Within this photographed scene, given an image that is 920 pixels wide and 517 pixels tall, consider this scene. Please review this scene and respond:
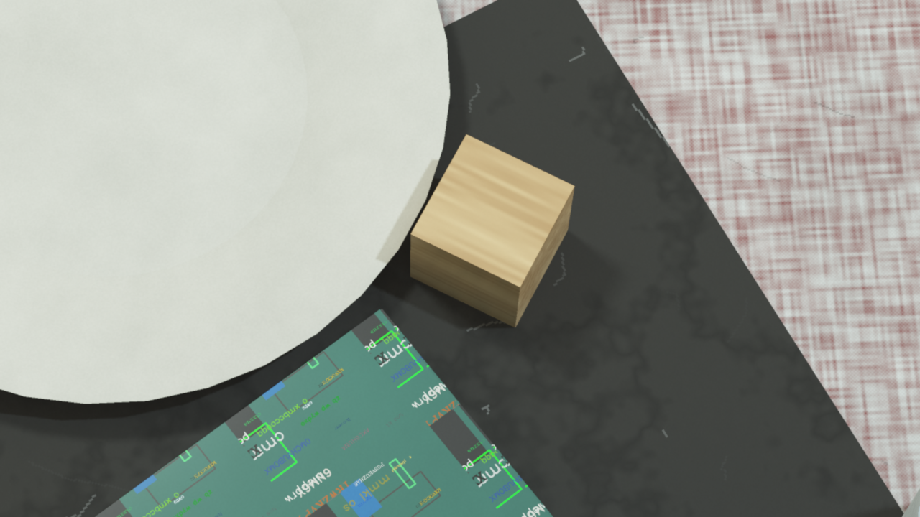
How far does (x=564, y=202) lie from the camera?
38.61 inches

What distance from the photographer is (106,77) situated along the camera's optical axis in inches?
40.77

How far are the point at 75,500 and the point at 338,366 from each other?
0.337 ft

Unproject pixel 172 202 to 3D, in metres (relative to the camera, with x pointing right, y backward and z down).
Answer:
(-0.103, -1.019, -0.020)

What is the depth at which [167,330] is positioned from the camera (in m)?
0.993

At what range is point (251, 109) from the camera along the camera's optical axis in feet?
3.387

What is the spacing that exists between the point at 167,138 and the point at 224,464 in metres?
0.132

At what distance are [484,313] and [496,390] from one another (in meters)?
0.029

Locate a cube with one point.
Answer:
[490, 230]

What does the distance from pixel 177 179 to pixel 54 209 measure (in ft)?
0.149

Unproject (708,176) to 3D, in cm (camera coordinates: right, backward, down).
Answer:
(9.0, -103.2, -3.0)

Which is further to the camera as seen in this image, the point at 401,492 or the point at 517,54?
the point at 517,54

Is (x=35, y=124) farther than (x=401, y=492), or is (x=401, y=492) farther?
(x=35, y=124)

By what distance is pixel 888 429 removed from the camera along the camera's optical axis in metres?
0.999

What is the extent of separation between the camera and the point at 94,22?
3.423ft

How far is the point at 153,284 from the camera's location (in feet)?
3.299

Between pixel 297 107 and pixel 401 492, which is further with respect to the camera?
pixel 297 107

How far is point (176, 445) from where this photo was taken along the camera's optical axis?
991mm
